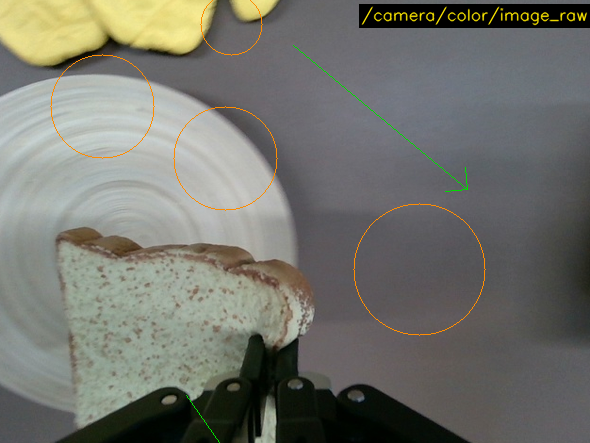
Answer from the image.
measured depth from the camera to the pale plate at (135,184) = 0.317 metres
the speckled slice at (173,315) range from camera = 0.160 metres
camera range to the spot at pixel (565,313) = 0.411 metres
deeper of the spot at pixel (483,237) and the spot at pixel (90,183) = The spot at pixel (483,237)
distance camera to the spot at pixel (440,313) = 0.394 metres
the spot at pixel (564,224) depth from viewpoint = 0.386 metres
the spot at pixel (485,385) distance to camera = 0.421 metres
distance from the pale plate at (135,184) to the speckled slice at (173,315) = 0.193 metres
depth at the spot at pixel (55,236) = 0.321 metres
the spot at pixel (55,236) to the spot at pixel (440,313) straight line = 0.388 metres
